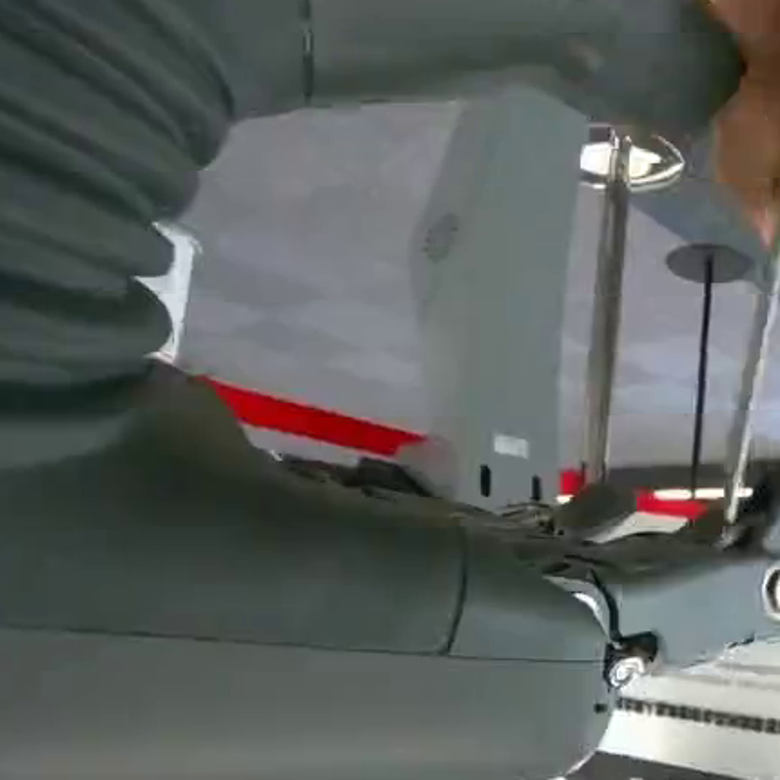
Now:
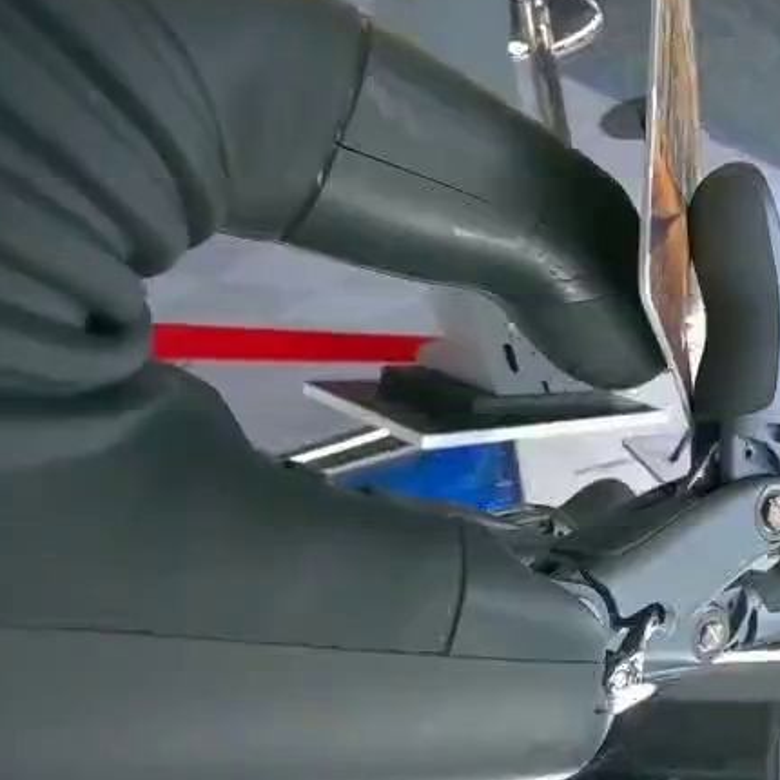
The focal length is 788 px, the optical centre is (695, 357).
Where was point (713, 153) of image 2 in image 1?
[772, 309]
